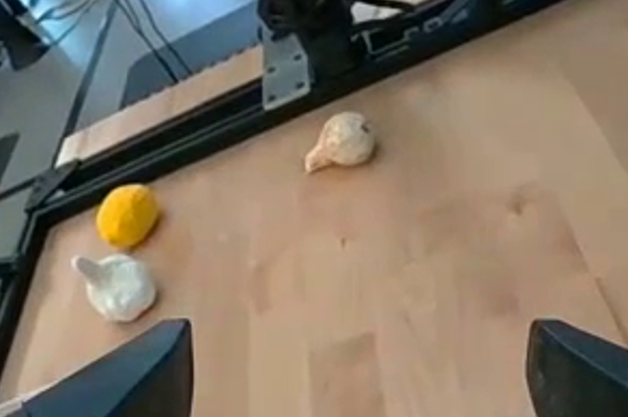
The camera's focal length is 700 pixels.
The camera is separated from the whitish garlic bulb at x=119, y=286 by 57 centimetres.
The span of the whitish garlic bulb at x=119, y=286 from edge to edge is 5 centimetres.
